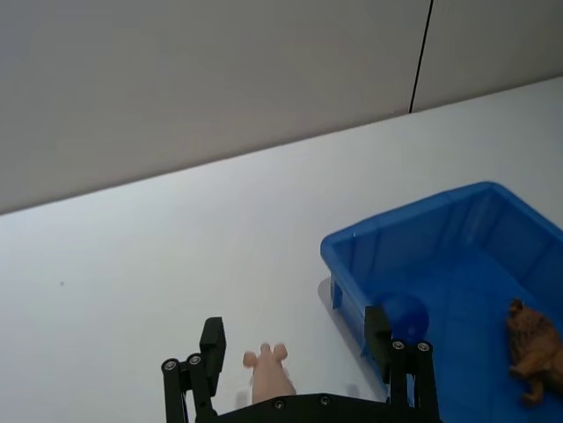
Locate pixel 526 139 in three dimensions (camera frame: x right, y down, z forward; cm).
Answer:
(33.6, -9.3, 47.4)

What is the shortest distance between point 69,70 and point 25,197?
166mm

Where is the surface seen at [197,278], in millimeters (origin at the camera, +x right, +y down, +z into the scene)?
(-82, 68, 332)

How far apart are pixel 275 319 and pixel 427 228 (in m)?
0.15

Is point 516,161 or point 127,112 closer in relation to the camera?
point 127,112

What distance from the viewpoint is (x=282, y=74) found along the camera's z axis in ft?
1.42

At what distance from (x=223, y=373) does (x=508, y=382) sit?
212mm

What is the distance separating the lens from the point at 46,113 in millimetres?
360

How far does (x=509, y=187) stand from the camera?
40.7 centimetres

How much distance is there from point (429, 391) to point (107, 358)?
0.25 metres

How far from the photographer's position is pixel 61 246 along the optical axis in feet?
1.19

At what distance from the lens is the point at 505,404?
0.791ft

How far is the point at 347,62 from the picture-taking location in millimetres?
454

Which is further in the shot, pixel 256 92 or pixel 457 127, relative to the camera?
pixel 457 127

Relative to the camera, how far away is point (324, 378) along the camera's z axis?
0.27 meters

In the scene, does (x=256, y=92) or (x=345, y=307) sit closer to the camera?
(x=345, y=307)

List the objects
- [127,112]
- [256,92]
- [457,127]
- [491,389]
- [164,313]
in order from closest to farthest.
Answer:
1. [491,389]
2. [164,313]
3. [127,112]
4. [256,92]
5. [457,127]

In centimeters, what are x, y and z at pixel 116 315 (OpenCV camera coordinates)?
(-14.7, 9.5, 30.5)

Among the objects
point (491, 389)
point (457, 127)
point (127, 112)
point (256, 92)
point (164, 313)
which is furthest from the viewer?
point (457, 127)

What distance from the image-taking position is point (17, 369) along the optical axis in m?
0.27

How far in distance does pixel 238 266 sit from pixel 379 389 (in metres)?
0.16

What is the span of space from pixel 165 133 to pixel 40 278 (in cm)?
20.5

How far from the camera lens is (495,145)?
0.47m
